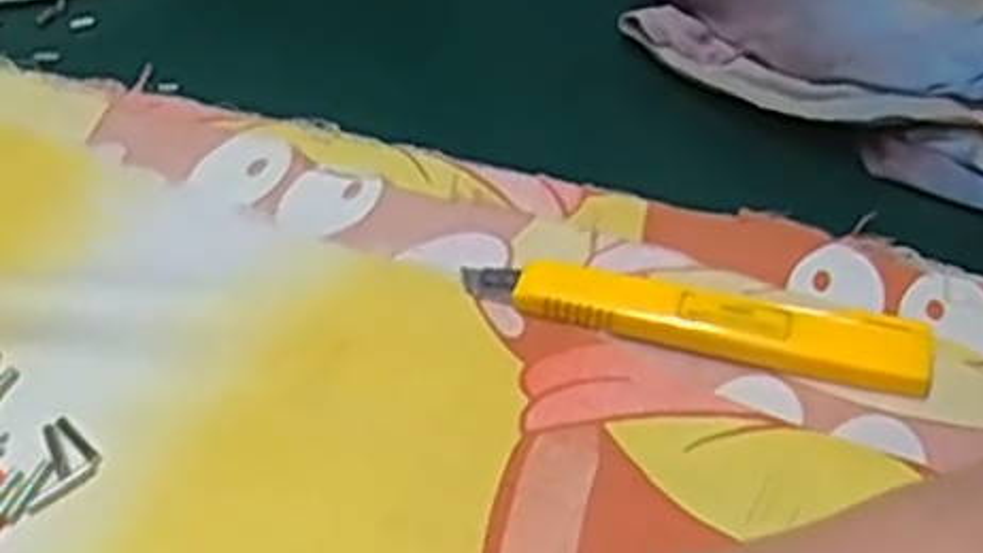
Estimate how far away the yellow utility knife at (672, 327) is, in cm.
33.3
